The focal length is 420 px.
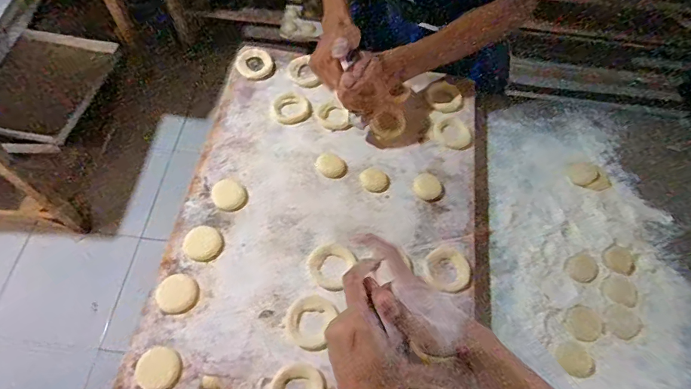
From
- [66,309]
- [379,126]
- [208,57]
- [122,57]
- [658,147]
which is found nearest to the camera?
[379,126]

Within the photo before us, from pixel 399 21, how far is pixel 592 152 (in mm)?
414

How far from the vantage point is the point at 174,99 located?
198.0 cm

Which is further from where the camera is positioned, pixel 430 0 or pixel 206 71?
pixel 206 71

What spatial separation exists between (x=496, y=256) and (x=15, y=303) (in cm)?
165.5

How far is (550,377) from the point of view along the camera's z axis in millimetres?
569

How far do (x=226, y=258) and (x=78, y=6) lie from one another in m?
1.573

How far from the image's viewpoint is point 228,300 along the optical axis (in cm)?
55.6

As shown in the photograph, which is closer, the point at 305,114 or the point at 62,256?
the point at 305,114

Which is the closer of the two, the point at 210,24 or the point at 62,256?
the point at 62,256

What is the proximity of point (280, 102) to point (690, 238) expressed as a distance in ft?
2.279

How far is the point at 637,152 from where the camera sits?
0.806 m

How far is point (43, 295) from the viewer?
152.4cm

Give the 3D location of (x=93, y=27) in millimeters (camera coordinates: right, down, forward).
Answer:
(-1005, -667, 1692)

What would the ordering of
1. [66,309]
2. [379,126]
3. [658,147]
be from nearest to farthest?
[379,126]
[658,147]
[66,309]

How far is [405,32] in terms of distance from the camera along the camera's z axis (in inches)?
30.85

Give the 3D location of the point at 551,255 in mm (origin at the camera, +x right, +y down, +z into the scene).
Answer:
(312, 92, 643)

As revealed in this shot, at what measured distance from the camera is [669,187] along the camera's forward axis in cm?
79.5

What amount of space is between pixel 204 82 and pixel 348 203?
164.6cm

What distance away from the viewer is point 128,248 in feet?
5.434

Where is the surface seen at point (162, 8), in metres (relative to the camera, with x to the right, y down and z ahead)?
(-0.791, -0.804, 1.831)

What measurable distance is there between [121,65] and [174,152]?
42.8 cm

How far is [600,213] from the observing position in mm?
673
